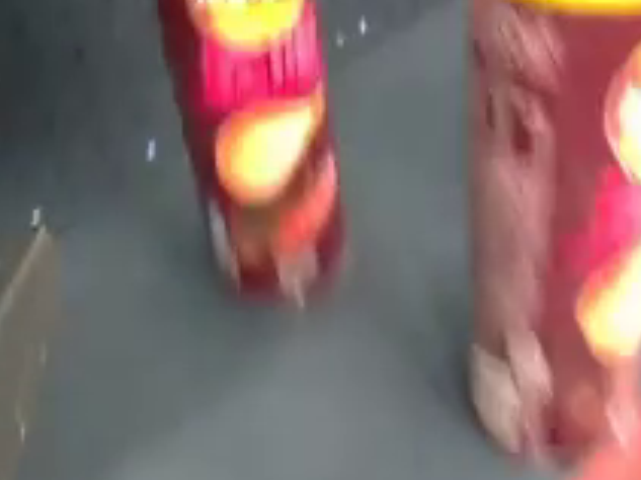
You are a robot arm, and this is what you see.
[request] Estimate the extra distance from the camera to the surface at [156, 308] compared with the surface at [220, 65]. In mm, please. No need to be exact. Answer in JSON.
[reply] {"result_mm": 71}
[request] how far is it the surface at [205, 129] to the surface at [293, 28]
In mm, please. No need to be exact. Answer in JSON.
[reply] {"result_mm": 58}
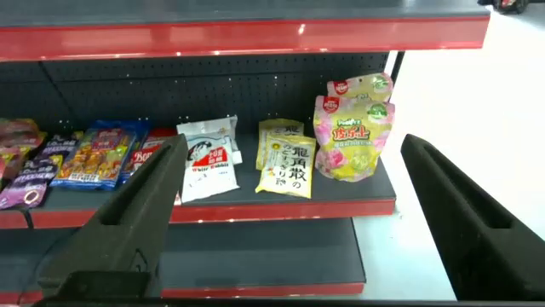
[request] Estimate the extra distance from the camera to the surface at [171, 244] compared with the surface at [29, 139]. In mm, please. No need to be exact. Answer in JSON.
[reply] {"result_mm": 202}
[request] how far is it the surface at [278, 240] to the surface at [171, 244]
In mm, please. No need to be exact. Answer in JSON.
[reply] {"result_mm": 393}
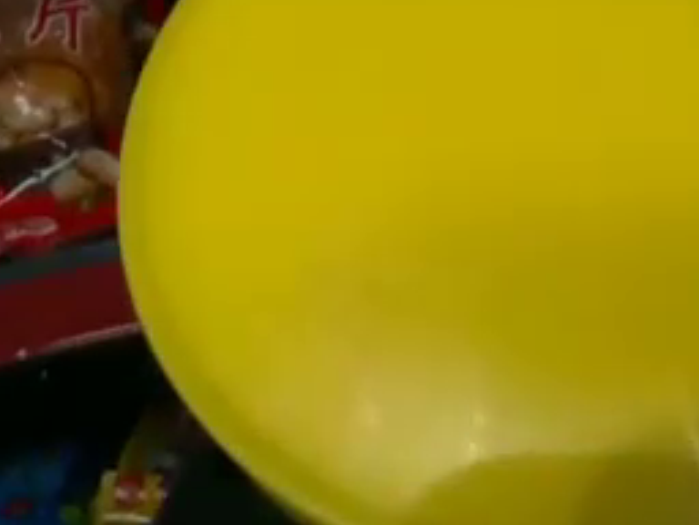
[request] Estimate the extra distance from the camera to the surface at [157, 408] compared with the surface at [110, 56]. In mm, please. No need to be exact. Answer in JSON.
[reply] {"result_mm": 432}
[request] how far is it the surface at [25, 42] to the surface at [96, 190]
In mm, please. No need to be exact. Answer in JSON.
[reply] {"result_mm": 99}
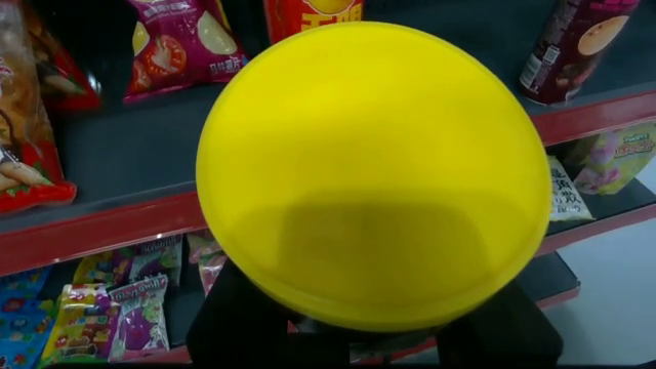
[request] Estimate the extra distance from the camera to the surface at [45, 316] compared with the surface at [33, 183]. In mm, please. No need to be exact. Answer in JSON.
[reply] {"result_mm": 355}
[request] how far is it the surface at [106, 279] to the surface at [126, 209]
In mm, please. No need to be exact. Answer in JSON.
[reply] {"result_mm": 508}
